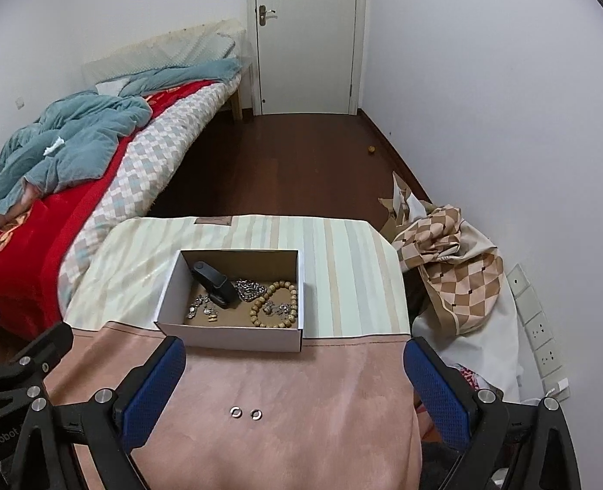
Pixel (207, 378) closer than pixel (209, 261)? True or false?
true
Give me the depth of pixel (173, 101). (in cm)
106.3
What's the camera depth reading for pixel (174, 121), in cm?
87.9
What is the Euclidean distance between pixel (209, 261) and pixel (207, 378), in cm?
16.3
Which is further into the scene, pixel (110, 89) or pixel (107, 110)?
pixel (110, 89)
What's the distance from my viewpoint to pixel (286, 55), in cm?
177.7
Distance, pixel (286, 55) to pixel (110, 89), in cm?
144.8
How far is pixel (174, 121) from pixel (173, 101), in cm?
32.0
